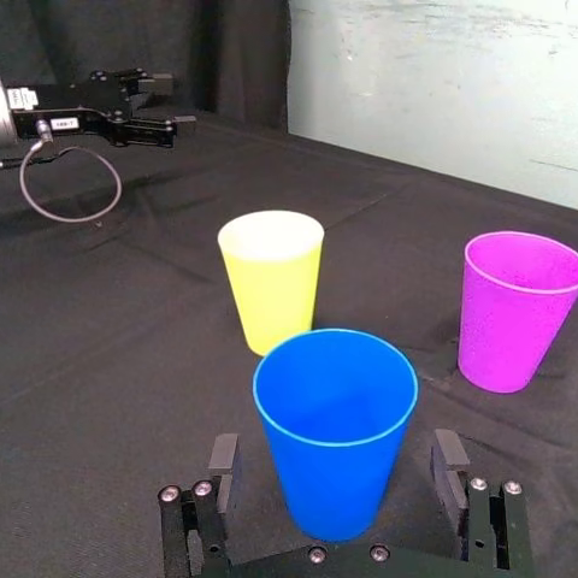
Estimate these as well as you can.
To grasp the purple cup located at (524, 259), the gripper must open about 5.6 cm.
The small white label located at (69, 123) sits 40.7 cm from the camera.
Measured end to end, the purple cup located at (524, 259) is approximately 9.4 cm.
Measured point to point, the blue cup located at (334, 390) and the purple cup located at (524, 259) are 14.9 cm apart.
